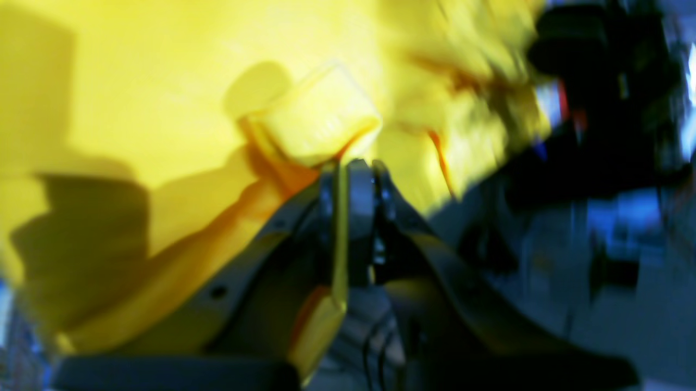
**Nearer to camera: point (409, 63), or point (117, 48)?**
point (117, 48)

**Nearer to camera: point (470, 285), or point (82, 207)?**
point (470, 285)

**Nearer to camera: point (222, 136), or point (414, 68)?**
point (222, 136)

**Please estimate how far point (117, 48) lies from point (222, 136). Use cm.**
4.5

